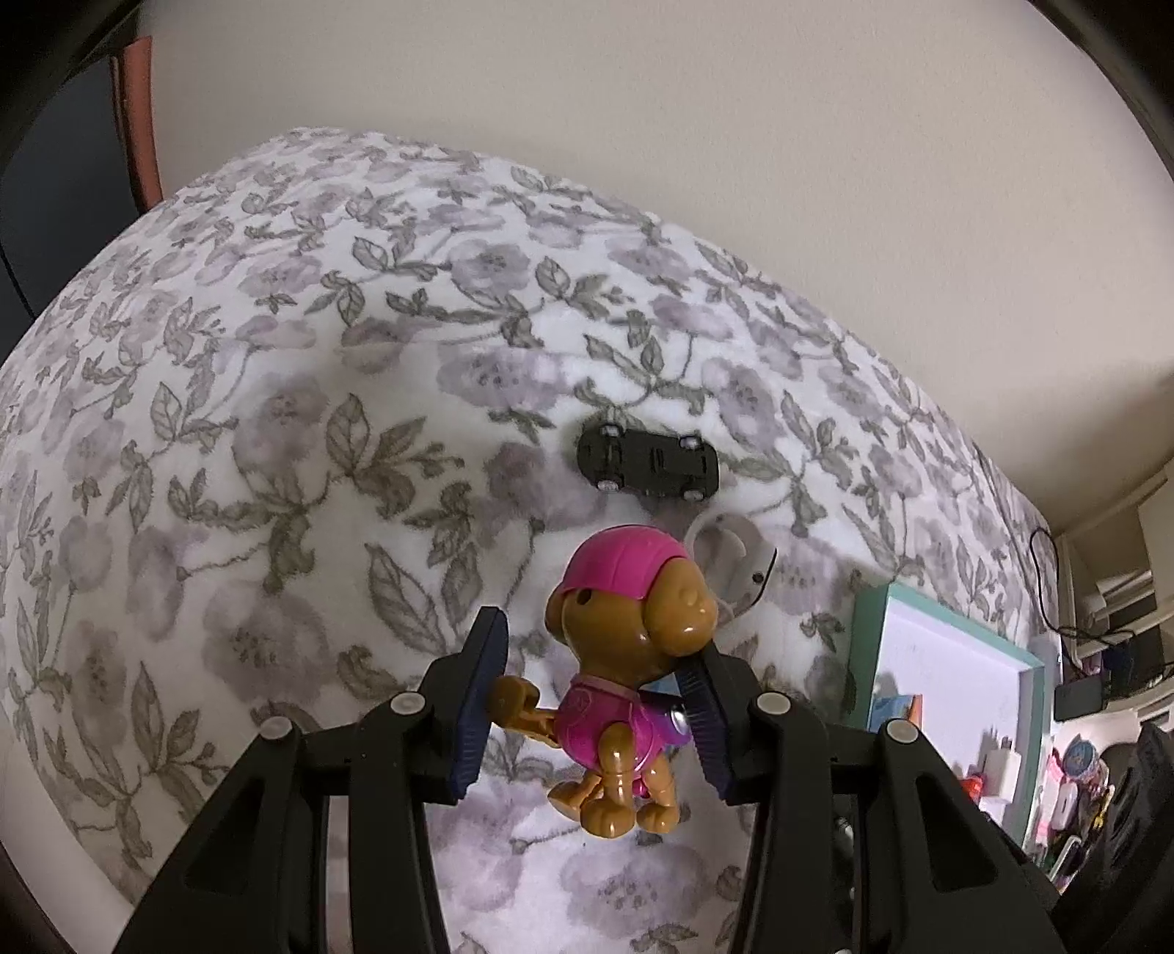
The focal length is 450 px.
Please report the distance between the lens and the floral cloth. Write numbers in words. Eight inches
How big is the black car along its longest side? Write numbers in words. Three inches
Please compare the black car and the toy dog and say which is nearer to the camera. The toy dog
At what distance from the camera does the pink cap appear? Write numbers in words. Four inches
